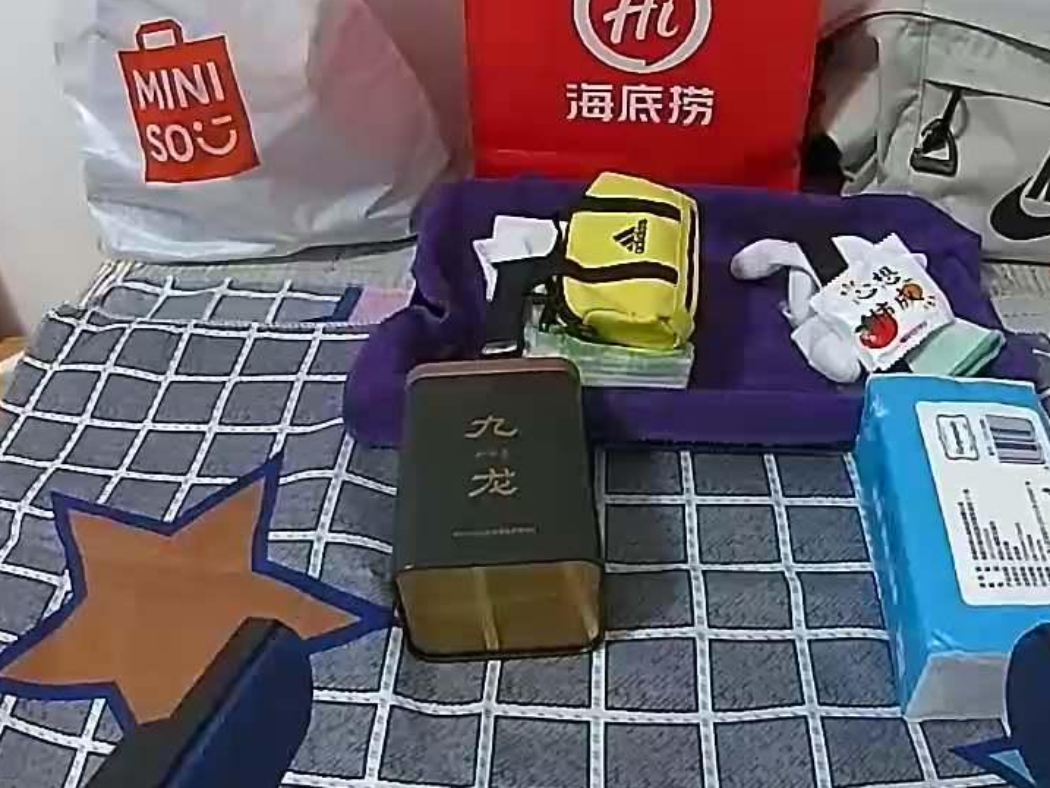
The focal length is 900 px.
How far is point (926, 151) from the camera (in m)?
0.592
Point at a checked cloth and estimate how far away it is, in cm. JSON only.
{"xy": [675, 771], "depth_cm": 32.1}
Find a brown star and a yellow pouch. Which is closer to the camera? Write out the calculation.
Brown star: pixel (163, 595), depth ≈ 35.4 cm
Yellow pouch: pixel (627, 261), depth ≈ 45.3 cm
Comparison: 35.4 < 45.3
Answer: brown star
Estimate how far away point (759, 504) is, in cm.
43.0
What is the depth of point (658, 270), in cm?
44.8
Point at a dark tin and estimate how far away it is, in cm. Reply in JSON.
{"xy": [500, 507], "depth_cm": 33.6}
